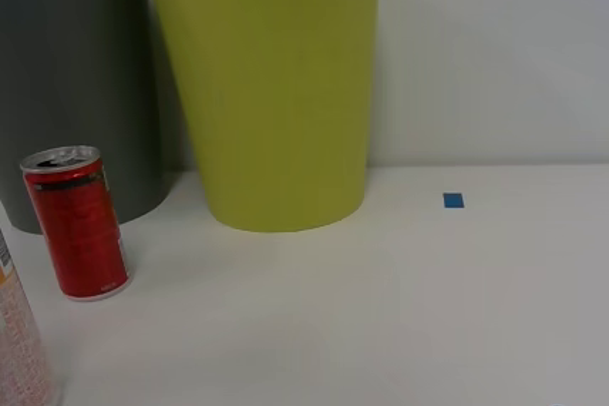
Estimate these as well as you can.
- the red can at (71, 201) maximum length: 11cm
